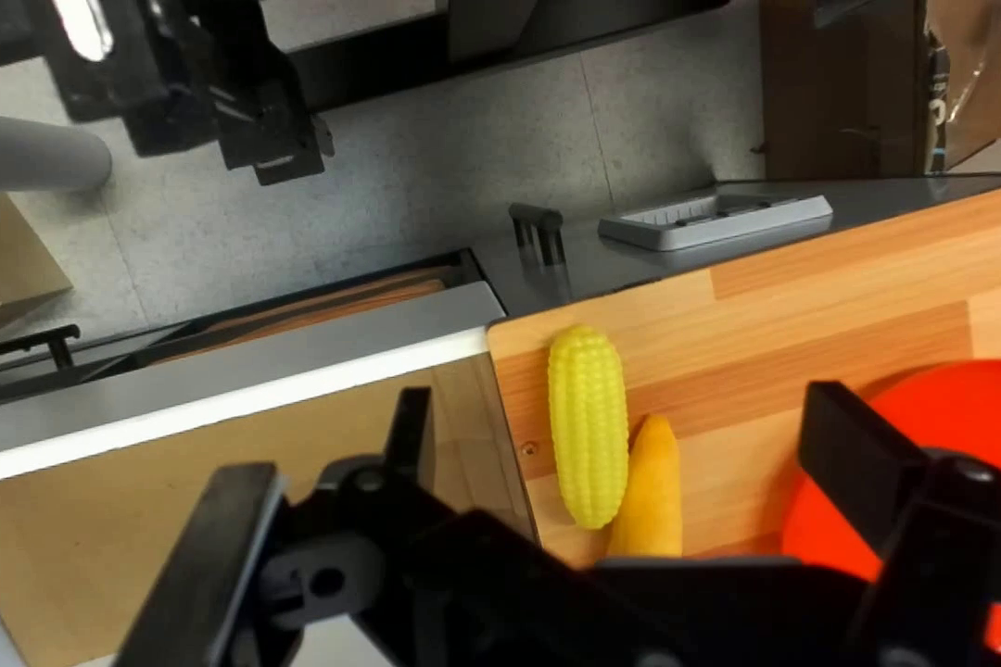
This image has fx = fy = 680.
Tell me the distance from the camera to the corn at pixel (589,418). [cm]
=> around 28.8 cm
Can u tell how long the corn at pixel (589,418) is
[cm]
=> around 9.0 cm
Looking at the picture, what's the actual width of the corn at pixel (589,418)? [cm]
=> around 3.2 cm
